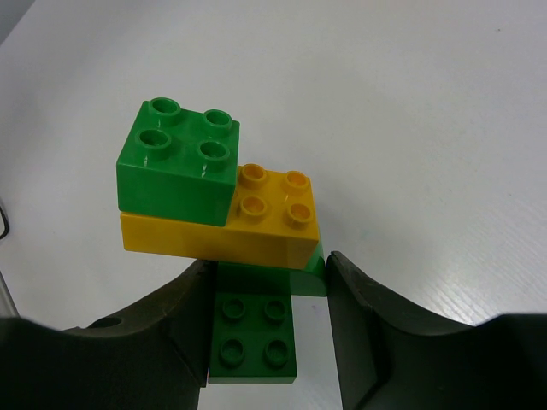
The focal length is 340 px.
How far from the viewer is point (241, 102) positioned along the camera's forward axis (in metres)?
0.32

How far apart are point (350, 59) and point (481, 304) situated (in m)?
0.22

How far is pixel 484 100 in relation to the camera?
24.6cm

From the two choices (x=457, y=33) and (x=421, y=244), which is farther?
(x=457, y=33)

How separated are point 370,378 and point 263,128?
0.26 meters

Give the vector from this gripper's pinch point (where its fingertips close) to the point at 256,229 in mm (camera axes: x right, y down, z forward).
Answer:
(-5, -16, -37)

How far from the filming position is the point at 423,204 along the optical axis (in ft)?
0.81

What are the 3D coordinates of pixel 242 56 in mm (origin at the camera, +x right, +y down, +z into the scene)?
(-35, -149, 331)

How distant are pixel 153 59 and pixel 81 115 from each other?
0.11 m

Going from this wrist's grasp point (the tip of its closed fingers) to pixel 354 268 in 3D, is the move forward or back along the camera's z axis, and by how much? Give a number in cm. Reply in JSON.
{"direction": "back", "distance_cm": 2.8}

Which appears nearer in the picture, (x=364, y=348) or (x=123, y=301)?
(x=364, y=348)

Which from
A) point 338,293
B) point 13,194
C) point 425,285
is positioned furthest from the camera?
point 13,194

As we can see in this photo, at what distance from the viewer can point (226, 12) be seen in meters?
0.35

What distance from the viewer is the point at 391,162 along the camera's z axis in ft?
0.85

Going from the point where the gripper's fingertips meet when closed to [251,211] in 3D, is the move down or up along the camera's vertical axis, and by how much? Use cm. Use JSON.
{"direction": "up", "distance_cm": 2.2}

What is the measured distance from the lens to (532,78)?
238mm

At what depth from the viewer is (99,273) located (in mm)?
341

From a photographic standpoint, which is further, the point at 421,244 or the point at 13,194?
the point at 13,194

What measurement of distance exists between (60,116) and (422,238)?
1.421 ft

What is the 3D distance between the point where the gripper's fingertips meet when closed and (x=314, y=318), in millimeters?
129

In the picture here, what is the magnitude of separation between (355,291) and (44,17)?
0.59 meters

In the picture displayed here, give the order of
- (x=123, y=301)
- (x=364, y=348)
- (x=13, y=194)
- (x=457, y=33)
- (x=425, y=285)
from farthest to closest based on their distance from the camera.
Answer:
(x=13, y=194)
(x=123, y=301)
(x=457, y=33)
(x=425, y=285)
(x=364, y=348)

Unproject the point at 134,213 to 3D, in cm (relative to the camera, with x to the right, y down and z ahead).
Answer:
(-4.3, 0.2, 10.1)

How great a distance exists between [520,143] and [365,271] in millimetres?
141

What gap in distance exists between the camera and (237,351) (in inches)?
4.86

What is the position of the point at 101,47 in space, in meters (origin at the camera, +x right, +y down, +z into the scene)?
(-0.218, -0.198, 0.411)

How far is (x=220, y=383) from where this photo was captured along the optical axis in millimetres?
121
